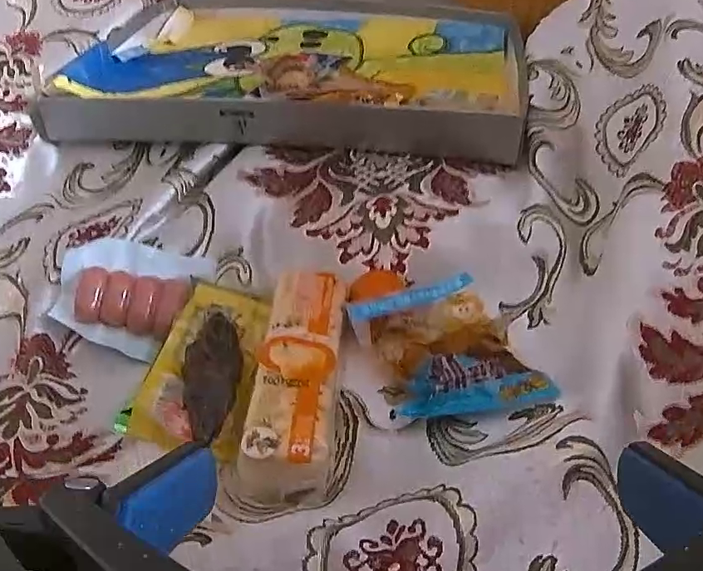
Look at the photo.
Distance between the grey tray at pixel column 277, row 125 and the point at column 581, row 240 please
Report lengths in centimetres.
20.3 centimetres
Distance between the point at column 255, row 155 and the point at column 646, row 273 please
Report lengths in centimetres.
25.3 centimetres
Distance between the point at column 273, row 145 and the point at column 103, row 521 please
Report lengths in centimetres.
35.0 centimetres
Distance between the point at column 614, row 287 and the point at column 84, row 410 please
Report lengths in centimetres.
27.0 centimetres
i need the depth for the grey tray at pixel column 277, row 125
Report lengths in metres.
0.391 metres
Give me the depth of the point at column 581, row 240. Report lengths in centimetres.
34.6 centimetres
